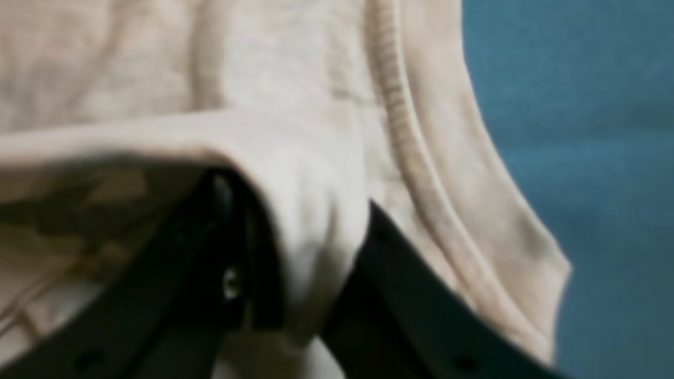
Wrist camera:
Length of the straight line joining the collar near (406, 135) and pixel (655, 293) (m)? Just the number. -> 0.080
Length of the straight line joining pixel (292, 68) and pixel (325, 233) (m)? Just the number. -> 0.080
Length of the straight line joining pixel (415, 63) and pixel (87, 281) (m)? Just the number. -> 0.119
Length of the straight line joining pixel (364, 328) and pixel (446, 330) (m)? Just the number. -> 0.018
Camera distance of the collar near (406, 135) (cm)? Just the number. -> 14.8
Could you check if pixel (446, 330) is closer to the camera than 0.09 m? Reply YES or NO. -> YES.
